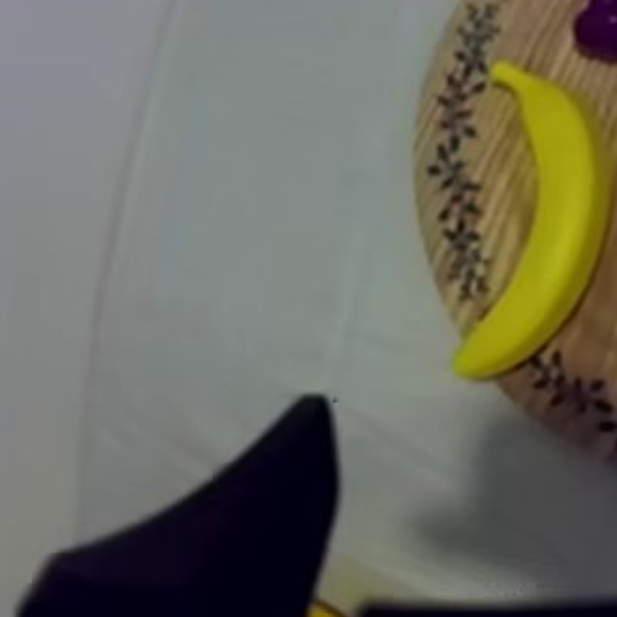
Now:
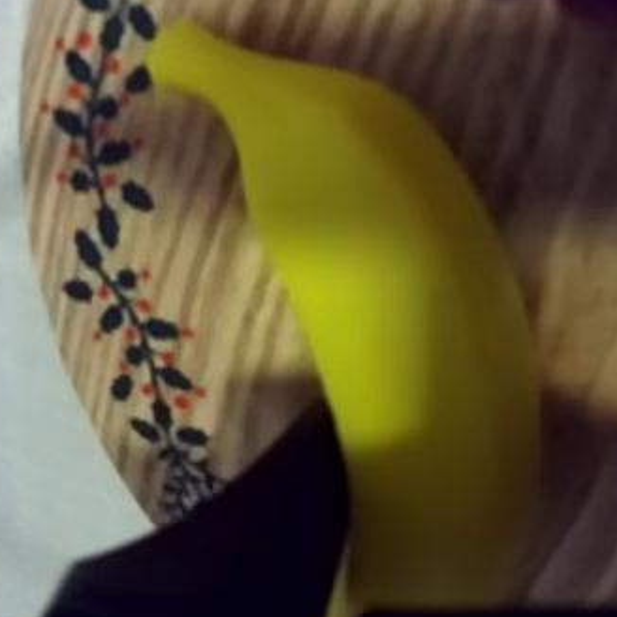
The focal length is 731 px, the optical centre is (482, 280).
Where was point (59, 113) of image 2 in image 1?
[440, 98]
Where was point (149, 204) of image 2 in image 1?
[474, 135]
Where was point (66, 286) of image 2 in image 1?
[428, 169]
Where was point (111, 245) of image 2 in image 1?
[454, 150]
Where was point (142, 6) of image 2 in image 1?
[482, 61]
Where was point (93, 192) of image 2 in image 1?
[450, 129]
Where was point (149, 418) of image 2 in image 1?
[453, 228]
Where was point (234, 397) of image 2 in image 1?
[497, 217]
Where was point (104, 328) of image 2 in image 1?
[442, 188]
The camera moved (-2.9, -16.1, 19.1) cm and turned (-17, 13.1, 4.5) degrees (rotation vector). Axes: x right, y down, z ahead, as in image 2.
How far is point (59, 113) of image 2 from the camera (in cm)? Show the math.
Same point in image 1: (440, 98)
Lens distortion: too large to triangulate
Estimated depth ~ 12.7 cm
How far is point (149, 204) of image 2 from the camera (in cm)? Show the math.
Same point in image 1: (474, 135)
Lens distortion: too large to triangulate
Estimated depth ~ 13.2 cm
